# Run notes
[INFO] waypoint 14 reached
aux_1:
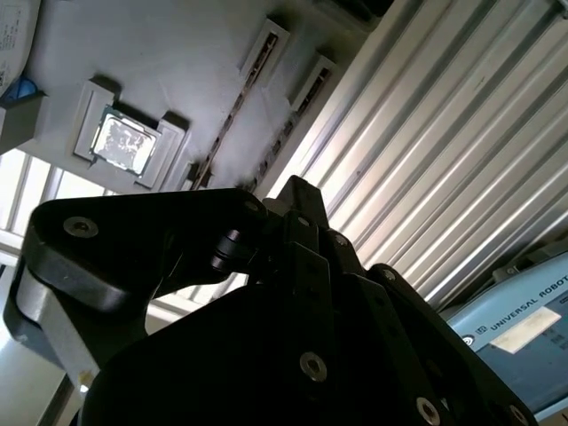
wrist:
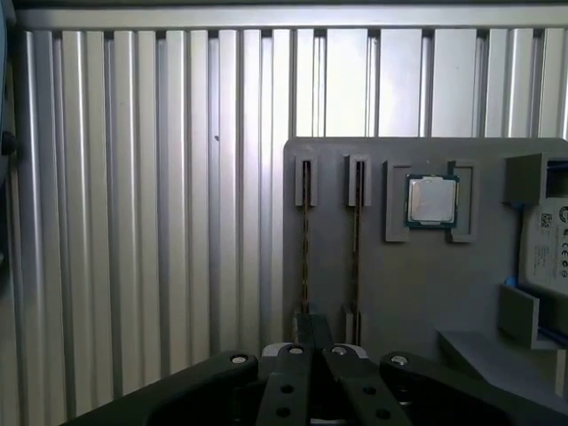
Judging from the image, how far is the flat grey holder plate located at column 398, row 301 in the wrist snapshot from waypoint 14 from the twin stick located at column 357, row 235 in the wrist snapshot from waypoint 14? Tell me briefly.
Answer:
Straight line: 6.0 cm.
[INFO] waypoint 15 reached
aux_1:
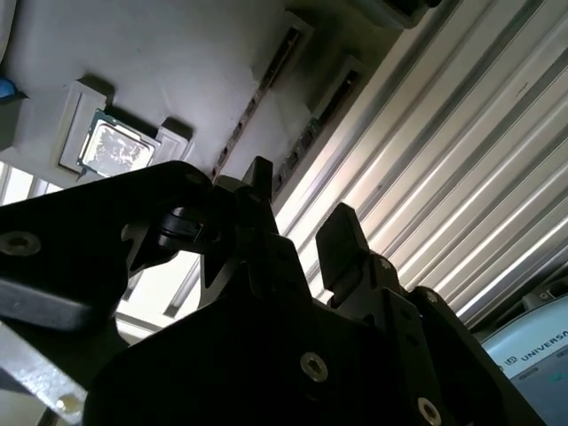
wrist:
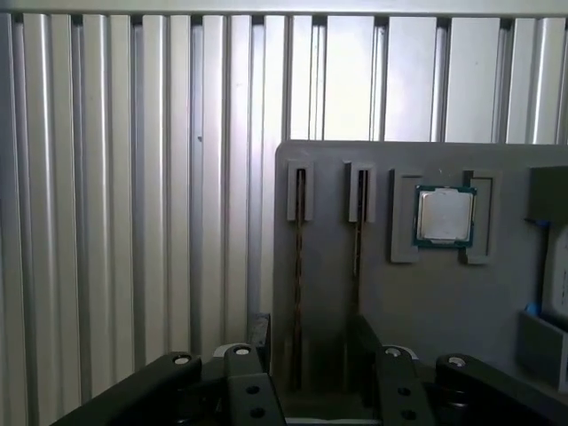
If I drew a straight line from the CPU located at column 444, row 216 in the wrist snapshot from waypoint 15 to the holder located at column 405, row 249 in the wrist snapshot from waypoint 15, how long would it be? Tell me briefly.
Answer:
3.0 cm
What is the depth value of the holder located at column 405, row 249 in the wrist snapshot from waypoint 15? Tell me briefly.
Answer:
I'd estimate 21.6 cm.
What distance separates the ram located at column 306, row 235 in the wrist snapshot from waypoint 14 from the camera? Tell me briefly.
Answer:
Roughly 25.6 cm.
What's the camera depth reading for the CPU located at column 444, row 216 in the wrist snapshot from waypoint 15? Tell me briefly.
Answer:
Maybe 21.1 cm.
